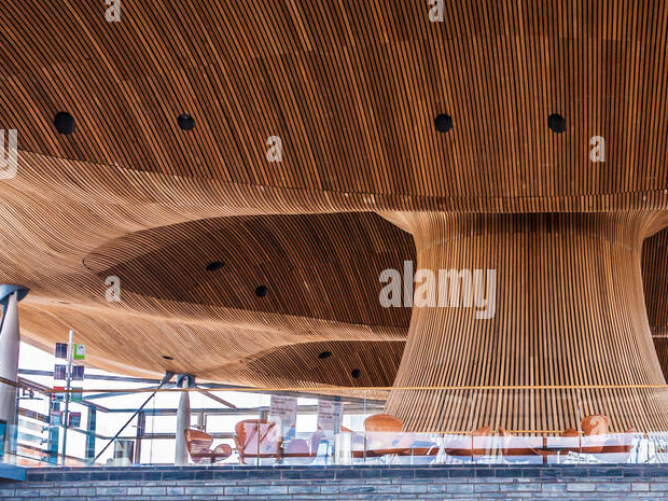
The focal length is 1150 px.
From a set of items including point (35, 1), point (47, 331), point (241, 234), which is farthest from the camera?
point (47, 331)

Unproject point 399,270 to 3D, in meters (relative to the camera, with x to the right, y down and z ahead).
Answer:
(1.34, 0.42, 23.45)

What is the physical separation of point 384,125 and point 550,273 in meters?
4.09

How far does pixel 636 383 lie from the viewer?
49.6 ft

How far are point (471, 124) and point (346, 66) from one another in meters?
1.74

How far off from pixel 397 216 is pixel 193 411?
20.5 feet

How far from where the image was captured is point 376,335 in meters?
26.1

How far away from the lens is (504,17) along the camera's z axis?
1198cm

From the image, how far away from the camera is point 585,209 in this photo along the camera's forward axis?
49.5 ft

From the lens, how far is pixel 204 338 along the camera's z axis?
2835 cm

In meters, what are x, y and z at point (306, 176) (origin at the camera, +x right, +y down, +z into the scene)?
(-0.34, -0.95, 14.99)

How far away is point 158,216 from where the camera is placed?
1708 cm

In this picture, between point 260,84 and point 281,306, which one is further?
point 281,306

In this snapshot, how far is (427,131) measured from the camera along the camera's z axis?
13914 millimetres

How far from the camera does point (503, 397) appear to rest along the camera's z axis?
1423 centimetres

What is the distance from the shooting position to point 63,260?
2097 centimetres

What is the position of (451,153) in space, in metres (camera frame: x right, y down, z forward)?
(1.46, -1.20, 14.24)

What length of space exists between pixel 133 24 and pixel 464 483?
19.8 ft

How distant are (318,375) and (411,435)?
18.2 m

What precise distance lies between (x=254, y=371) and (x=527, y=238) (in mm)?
15970

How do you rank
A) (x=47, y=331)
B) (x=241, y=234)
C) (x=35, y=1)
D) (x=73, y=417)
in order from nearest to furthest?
(x=35, y=1), (x=73, y=417), (x=241, y=234), (x=47, y=331)

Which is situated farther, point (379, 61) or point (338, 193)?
point (338, 193)

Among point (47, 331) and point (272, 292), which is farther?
point (47, 331)
